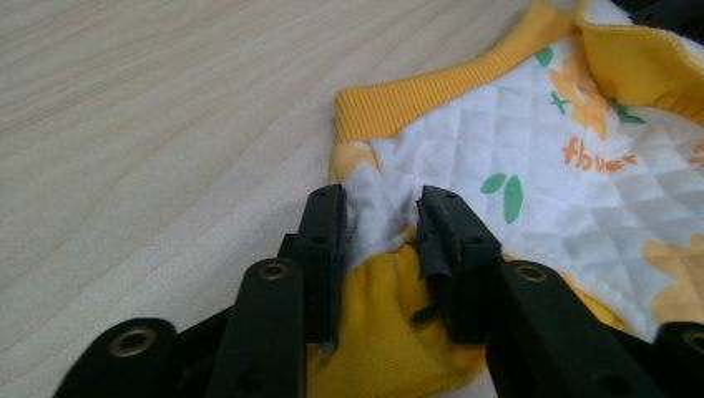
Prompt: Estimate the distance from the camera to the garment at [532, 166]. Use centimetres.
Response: The z-distance from the camera to the garment at [532, 166] is 9.2 cm.

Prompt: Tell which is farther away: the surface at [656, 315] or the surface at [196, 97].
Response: Of the surface at [656, 315] and the surface at [196, 97], the one with the larger depth is the surface at [196, 97].

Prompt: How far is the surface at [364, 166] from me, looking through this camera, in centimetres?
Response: Seen from the camera, the surface at [364, 166] lies at a depth of 9.3 cm.

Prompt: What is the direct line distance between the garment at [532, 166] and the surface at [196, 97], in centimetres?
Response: distance from the garment at [532, 166] to the surface at [196, 97] is roughly 11.2 cm

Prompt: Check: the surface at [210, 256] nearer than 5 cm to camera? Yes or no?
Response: no

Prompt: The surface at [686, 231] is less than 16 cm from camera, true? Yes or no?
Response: yes

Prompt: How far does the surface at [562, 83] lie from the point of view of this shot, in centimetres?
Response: The distance from the camera to the surface at [562, 83] is 10.8 cm.

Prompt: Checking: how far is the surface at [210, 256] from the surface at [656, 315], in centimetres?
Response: From the surface at [210, 256] to the surface at [656, 315] it is 11.5 cm.

